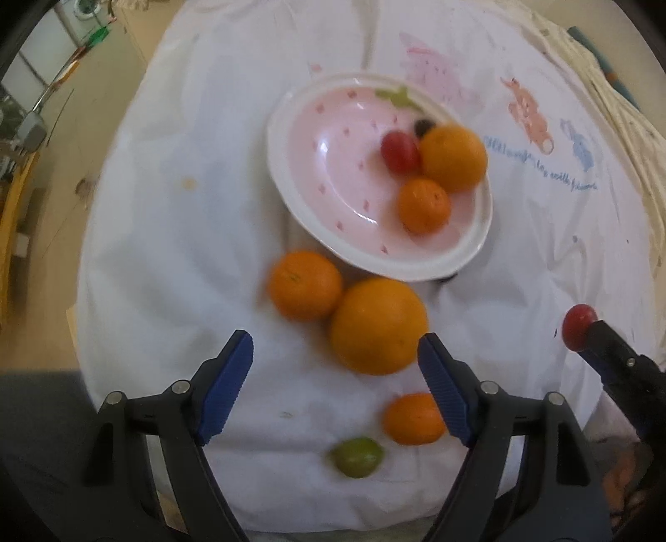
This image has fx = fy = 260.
- Is pixel (239, 365) at less than 40 mm from the camera?
- No.
- What's the depth of pixel (231, 239) in this frame (millimetres)?
- Close to 158 mm.
- Find the distance between pixel (267, 96) and the camera. Give it in millimetres.
- Estimated at 177 mm.
- How far is pixel (472, 401) located from pixel (231, 239) (millimetres)?
- Around 157 mm.
